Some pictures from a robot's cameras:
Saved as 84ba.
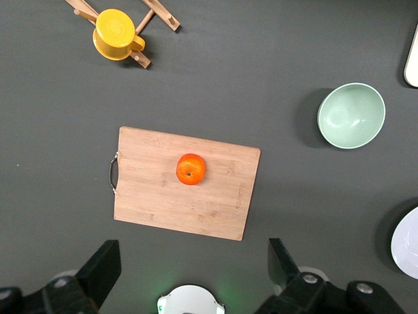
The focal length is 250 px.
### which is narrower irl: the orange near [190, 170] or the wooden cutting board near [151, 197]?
The orange

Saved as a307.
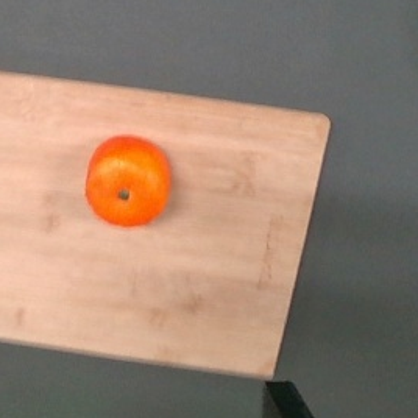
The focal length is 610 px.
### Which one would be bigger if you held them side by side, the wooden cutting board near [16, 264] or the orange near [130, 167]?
The wooden cutting board

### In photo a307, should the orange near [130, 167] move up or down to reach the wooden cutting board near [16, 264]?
Down

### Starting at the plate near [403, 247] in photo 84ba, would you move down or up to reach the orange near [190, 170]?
Up

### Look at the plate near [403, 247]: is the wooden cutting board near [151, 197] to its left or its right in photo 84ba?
Left

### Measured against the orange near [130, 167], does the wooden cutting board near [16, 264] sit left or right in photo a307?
Left

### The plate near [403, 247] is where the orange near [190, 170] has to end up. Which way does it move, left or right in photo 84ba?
Right

